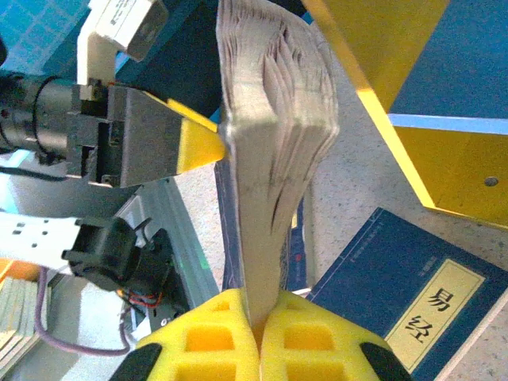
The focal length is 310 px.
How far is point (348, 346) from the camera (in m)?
0.061
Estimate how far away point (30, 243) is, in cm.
38.1
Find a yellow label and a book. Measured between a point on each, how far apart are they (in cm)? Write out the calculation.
Yellow label: pixel (452, 286), depth ≈ 24.0 cm
Book: pixel (401, 282), depth ≈ 26.8 cm
Offset in the image plane ≈ 2.8 cm
Depth offset = 26.8 − 24.0 = 2.8 cm
Total distance = √(offset in the image plane² + depth offset²) = √(2.8² + 2.8²) = 4.0 cm
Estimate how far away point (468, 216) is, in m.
0.263
